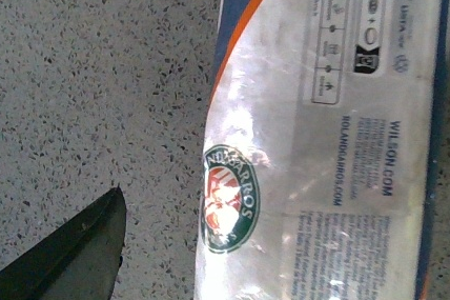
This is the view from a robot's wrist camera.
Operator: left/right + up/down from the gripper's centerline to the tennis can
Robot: 0.4 inches to the right and 0.9 inches up in the gripper's own frame.
